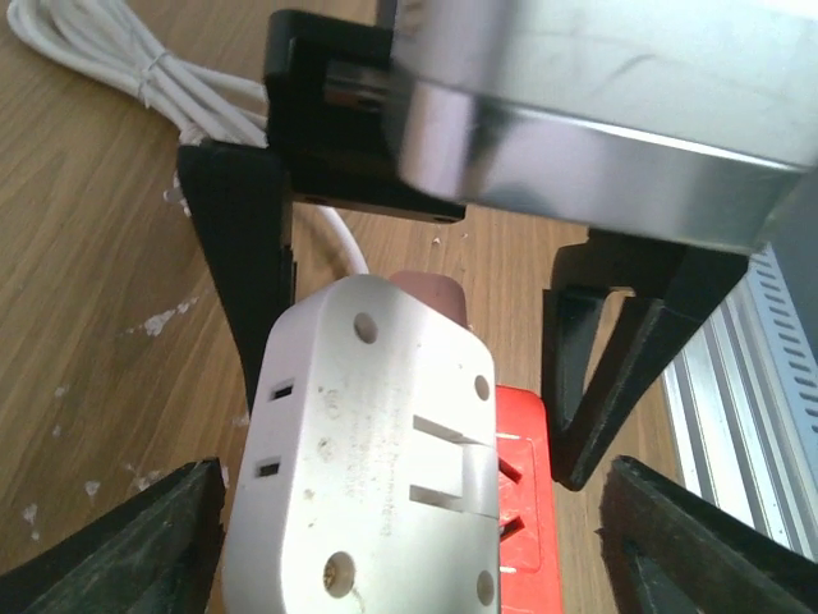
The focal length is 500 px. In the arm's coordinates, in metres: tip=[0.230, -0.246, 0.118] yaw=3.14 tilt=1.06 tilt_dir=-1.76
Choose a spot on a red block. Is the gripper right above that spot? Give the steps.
Red block: pixel (529, 557)
Spot straight below the gripper: (411, 492)
Offset right in the image ≈ 0.034 m
Offset up in the image ≈ -0.008 m
Image right, in the arm's axes = (cos(yaw), sin(yaw)) = (cos(3.14), sin(3.14)) = (-1.000, 0.002)
Image up, in the arm's axes = (-sin(yaw), cos(yaw)) = (-0.002, -1.000)
Move = offset right × image right + offset up × image up = 0.034 × (-1.000, 0.002) + (-0.008) × (-0.002, -1.000) = (-0.034, 0.008) m
Target = tip + move = (0.230, -0.246) + (-0.034, 0.008) = (0.196, -0.238) m
Distance to move = √((-0.034)² + 0.008²) = 0.035 m
Lined up (within 0.02 m)? 0.035 ≥ 0.02, so no
